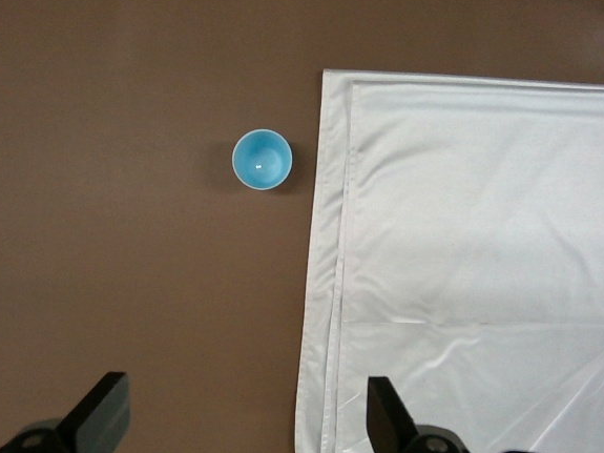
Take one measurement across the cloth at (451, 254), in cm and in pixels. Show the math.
Actual size ≈ 53.5 cm
Opposite edges: (451, 77), (451, 429)
Apparent size = 429 - 77 = 352 px
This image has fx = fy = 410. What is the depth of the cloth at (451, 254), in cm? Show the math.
Depth = focal length × actual size / apparent size = 410 × 53.5 / 352 = 62.3 cm
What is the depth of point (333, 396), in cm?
62.9
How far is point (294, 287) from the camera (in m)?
0.618
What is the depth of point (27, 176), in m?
0.609
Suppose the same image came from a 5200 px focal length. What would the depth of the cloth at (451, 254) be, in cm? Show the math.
Depth = focal length × actual size / apparent size = 5200 × 53.5 / 352 = 790.3 cm
